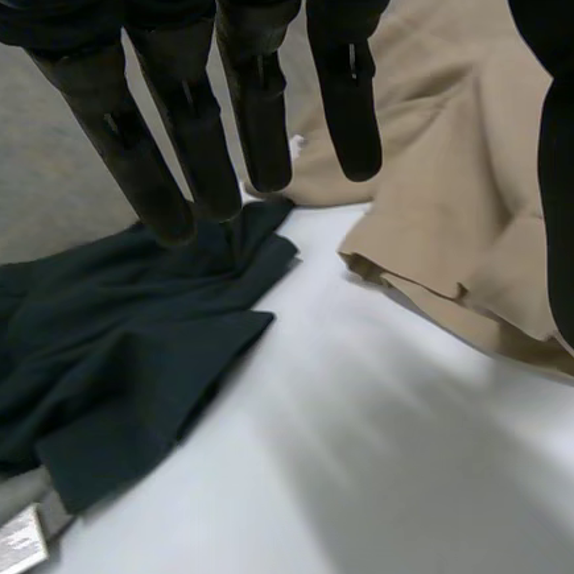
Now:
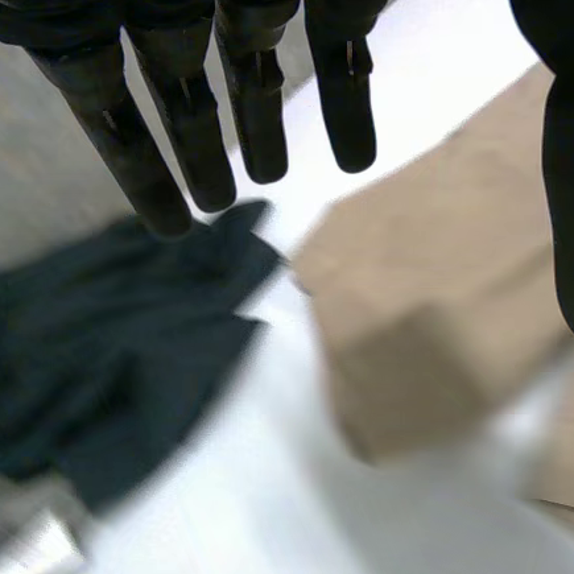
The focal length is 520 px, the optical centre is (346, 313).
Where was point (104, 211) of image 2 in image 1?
[131, 217]
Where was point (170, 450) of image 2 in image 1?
[161, 445]
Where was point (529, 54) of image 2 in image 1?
hidden
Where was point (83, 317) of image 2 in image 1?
[89, 305]
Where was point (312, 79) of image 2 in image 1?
hidden
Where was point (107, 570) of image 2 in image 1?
[76, 572]
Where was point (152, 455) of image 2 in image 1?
[141, 450]
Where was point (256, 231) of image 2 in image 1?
[276, 231]
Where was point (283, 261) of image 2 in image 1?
[302, 260]
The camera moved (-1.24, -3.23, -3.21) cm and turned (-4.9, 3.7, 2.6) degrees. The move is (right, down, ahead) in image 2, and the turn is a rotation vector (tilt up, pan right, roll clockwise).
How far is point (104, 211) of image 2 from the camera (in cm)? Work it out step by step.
In image 1: (131, 217)
Lens distortion: small
Corrected for the turn = (131, 217) rotated by (4.9, -3.7, -2.6) degrees = (80, 178)
Parallax in y = 178 − 211 = -33 px
Pixels from centre = 178 − 313 = -135 px
Depth = (focal length × move down − pixels from centre × move ahead) / parallax = (520 × (-3.23) − (-135) × (-3.21)) / (-33) = (-1679.6 − 433.35) / (-33) = -2112.95 / (-33) = 64.0 cm
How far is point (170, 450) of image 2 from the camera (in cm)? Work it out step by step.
In image 1: (161, 445)
Lens distortion: small
Corrected for the turn = (161, 445) rotated by (4.9, -3.7, -2.6) degrees = (131, 410)
Parallax in y = 410 − 450 = -40 px
Pixels from centre = 410 − 313 = 97 px
Depth = (focal length × move down − pixels from centre × move ahead) / parallax = (520 × (-3.23) − 97 × (-3.21)) / (-40) = (-1679.6 − (-311.37)) / (-40) = -1368.23 / (-40) = 34.2 cm
